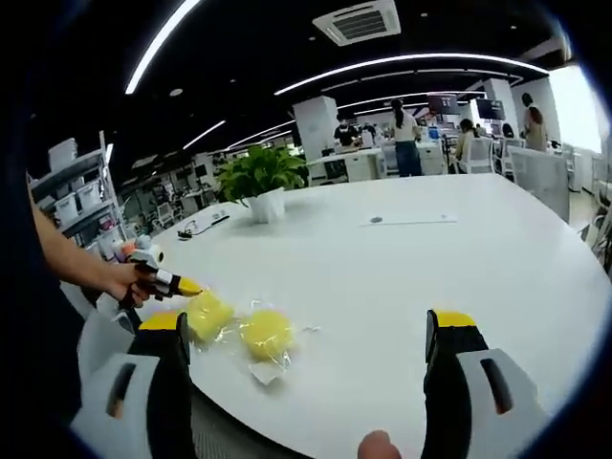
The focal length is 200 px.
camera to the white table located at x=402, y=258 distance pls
38.8 centimeters
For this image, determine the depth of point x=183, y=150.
525.1 centimeters
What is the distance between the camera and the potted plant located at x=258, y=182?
75.1 centimeters
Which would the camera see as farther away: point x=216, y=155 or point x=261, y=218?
point x=216, y=155
